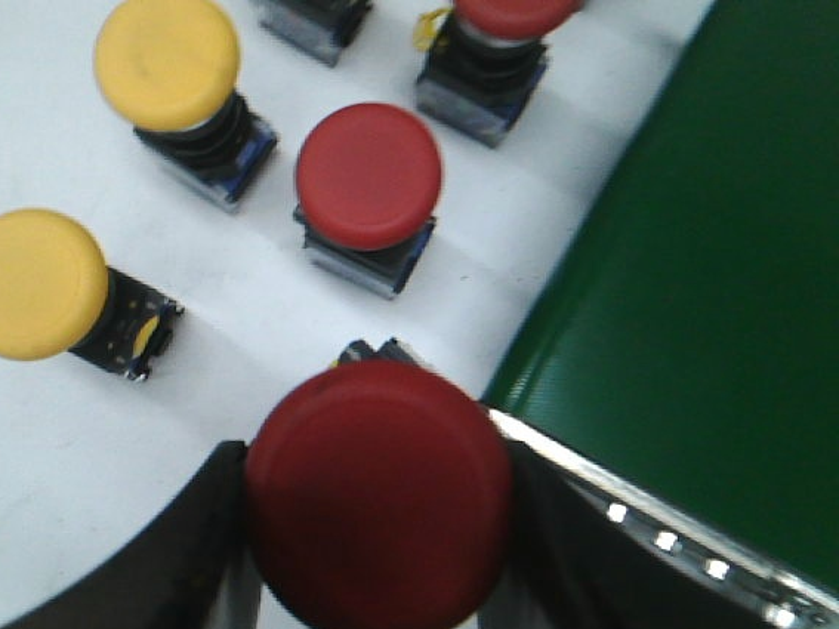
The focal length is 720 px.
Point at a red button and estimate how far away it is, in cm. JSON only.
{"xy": [381, 466], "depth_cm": 10.0}
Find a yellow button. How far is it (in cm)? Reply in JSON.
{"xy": [166, 52], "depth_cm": 18.9}
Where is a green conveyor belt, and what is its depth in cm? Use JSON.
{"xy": [676, 348], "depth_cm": 18.0}
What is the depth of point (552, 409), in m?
0.178
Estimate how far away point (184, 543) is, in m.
0.083
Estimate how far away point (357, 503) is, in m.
0.099
